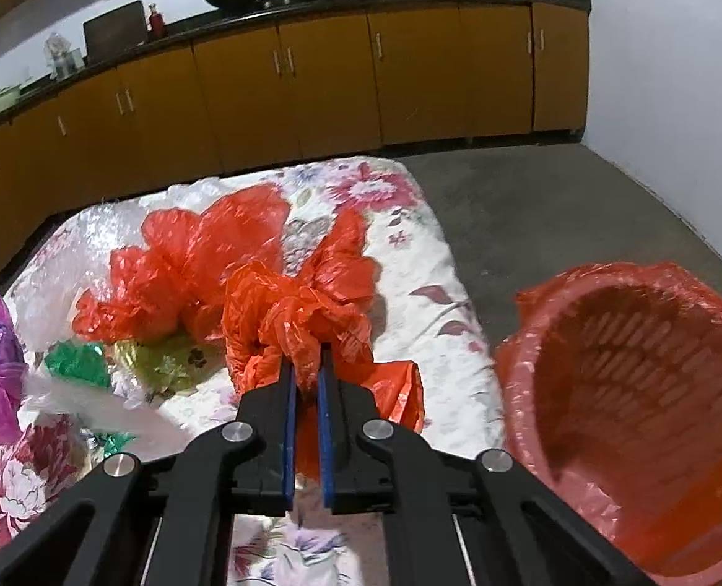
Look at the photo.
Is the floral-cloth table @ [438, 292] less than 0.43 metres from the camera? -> yes
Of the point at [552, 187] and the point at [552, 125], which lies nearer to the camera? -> the point at [552, 187]
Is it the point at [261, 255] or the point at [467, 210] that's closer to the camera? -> the point at [261, 255]
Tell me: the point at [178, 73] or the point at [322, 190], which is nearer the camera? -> the point at [322, 190]
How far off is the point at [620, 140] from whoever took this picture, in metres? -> about 1.46 metres
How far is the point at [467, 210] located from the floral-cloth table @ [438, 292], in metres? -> about 1.15 metres
